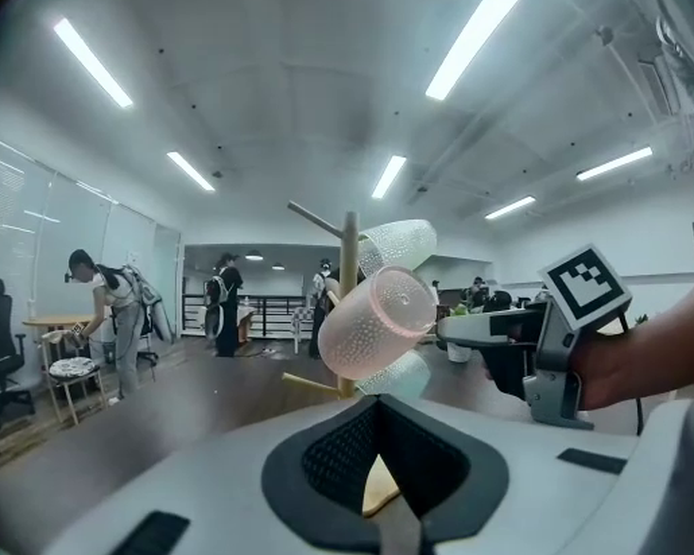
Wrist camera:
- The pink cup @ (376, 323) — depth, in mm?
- 123 mm
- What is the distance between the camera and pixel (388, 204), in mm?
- 4698 mm
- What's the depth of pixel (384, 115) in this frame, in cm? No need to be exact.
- 257 cm
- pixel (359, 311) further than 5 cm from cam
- yes
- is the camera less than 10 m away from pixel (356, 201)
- yes
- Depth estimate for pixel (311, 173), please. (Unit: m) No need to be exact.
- 4.08 m
